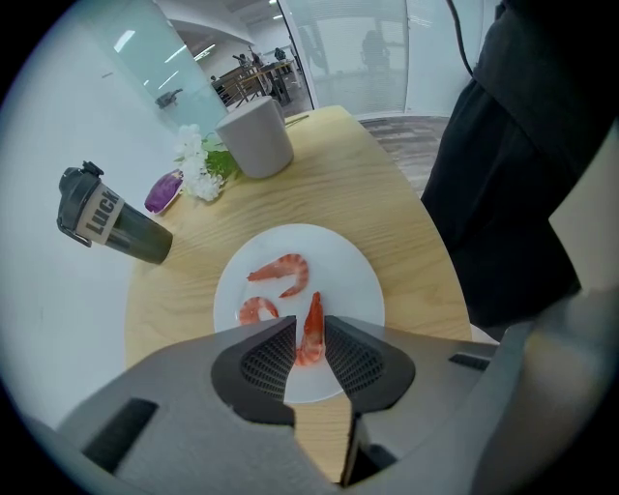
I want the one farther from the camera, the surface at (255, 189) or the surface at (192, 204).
the surface at (192, 204)

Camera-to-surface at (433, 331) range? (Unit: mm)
98 mm

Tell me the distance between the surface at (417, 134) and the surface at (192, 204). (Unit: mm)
2189 mm

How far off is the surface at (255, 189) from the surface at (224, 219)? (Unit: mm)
69 mm

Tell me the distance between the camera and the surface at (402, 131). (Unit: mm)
1305 mm

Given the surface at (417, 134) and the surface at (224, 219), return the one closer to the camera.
the surface at (224, 219)

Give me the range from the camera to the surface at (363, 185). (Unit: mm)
177 mm

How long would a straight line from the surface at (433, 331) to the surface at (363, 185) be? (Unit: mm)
181 mm

